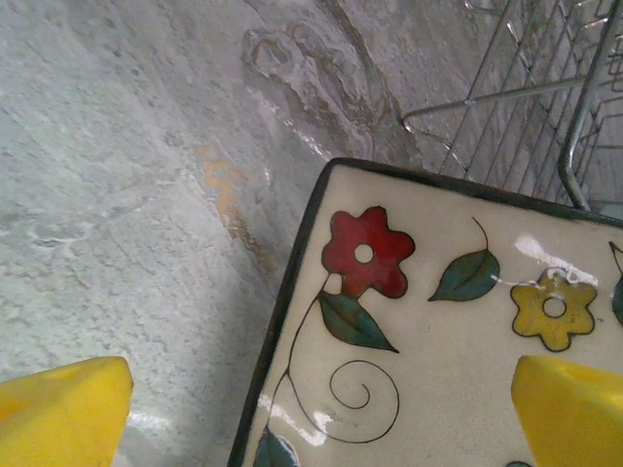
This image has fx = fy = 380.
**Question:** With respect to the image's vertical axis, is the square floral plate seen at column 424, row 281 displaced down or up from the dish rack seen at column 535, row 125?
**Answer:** Down

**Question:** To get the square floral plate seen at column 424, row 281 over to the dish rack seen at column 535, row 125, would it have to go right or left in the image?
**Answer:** Right

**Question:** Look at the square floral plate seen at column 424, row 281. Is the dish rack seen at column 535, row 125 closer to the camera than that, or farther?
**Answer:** Farther

